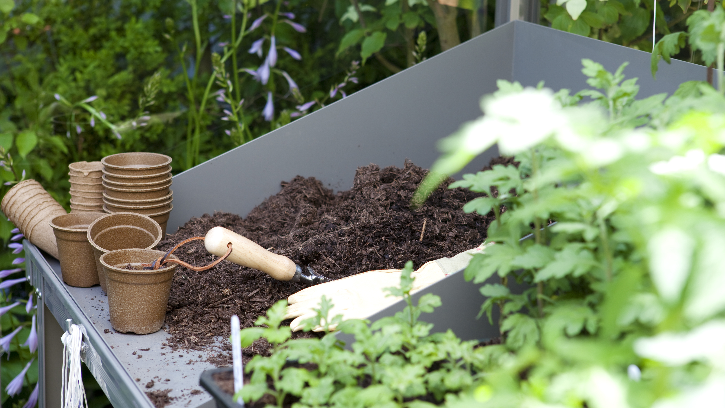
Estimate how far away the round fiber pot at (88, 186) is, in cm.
236.8
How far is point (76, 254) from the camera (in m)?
2.236
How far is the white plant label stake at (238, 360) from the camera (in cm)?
194.3
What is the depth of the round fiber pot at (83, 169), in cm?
236.8
